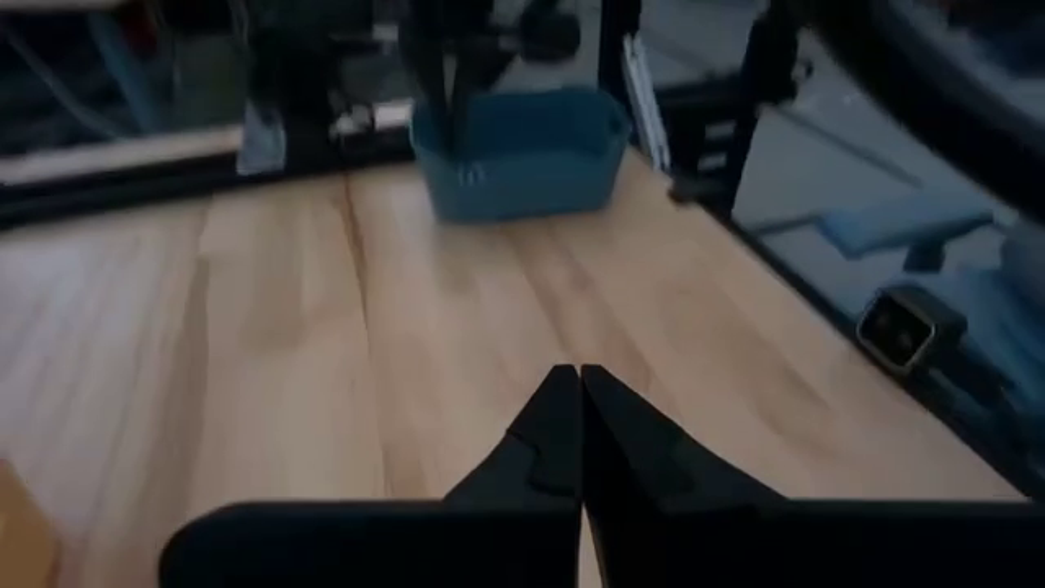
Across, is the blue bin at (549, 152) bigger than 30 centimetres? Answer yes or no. no
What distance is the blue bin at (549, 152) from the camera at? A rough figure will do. 60 centimetres
